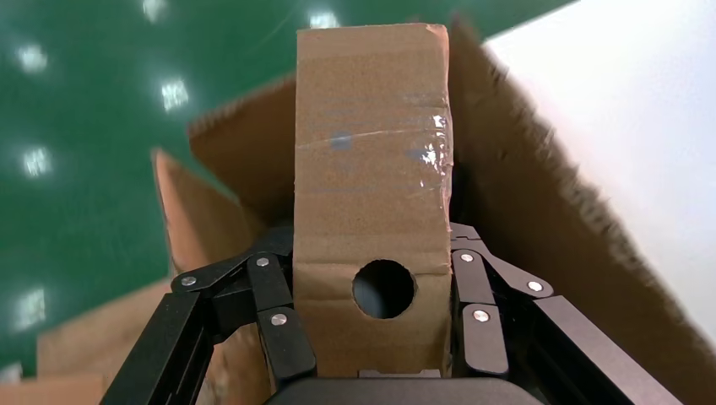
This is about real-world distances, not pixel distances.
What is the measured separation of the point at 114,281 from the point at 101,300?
7.9 cm

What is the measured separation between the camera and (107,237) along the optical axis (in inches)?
54.16

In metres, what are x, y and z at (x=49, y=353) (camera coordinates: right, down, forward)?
(-1.033, 0.491, 1.215)

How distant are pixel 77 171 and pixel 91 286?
0.479m

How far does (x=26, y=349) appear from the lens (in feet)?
4.319

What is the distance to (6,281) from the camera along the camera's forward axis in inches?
55.09

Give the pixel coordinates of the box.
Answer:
(371, 168)

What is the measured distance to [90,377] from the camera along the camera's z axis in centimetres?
108.1

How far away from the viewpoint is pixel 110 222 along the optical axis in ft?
4.559

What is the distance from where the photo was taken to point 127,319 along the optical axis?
119.6 cm

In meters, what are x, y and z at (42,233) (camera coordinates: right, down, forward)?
(-1.240, 0.103, 1.426)

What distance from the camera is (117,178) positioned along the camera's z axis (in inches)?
56.31

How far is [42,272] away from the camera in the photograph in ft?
4.539

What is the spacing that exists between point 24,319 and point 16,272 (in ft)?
0.621

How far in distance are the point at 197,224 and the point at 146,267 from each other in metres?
1.172
